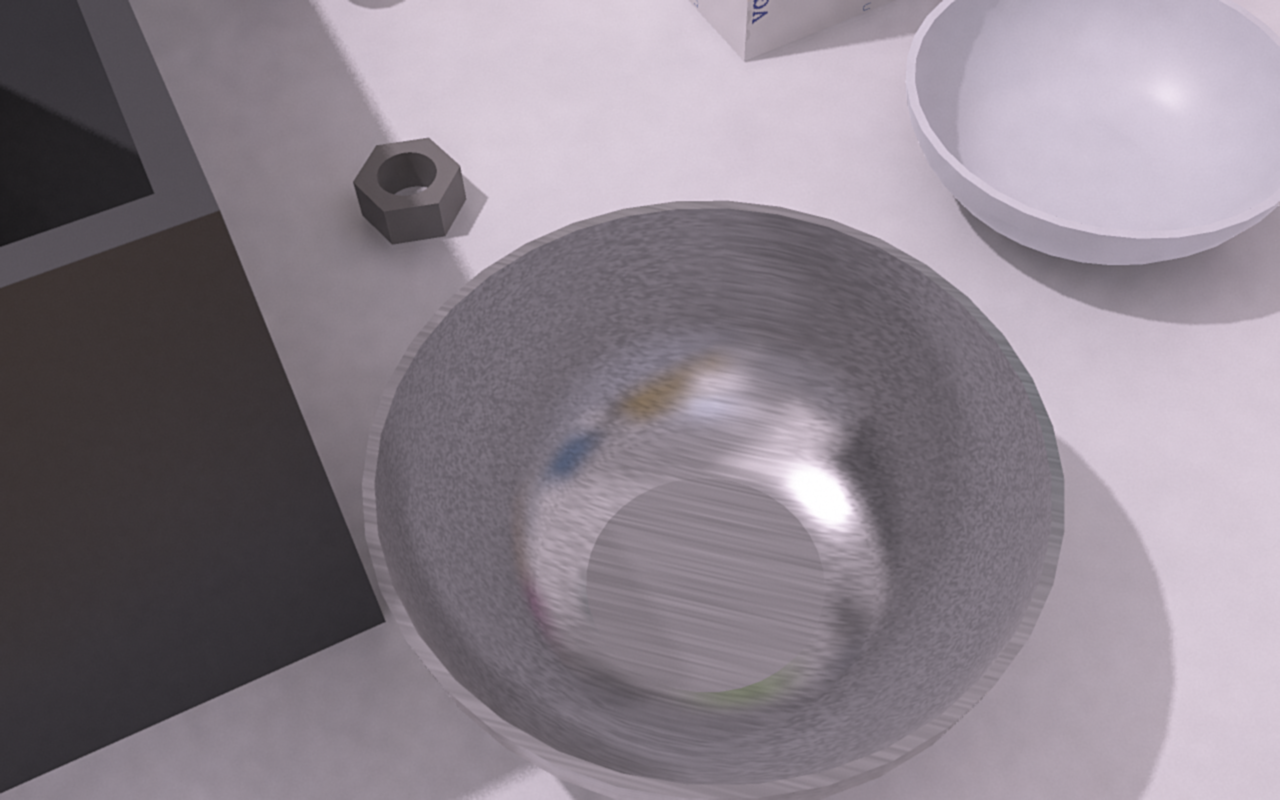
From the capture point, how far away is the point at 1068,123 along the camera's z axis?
482 millimetres

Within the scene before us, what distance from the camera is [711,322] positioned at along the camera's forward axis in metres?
0.40

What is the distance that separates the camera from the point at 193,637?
1.111ft

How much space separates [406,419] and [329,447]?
0.08m

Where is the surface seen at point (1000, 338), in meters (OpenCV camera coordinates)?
(0.093, -0.016, 0.344)

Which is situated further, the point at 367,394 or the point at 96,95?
the point at 96,95

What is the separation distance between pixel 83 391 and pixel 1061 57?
37.2 cm

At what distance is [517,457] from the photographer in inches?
15.13

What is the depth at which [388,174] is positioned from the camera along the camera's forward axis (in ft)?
1.53

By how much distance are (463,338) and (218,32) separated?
239 millimetres

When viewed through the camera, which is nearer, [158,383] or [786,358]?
[158,383]

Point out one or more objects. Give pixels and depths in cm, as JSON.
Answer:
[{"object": "bowl", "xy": [1101, 121], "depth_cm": 48.3}]

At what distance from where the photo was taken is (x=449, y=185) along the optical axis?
453 millimetres

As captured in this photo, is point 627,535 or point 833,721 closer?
point 833,721

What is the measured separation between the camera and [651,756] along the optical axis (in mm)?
337

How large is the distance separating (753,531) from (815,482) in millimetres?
24

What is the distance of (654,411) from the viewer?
0.40m

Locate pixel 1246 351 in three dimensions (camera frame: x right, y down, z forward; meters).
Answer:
(0.195, -0.016, 0.427)
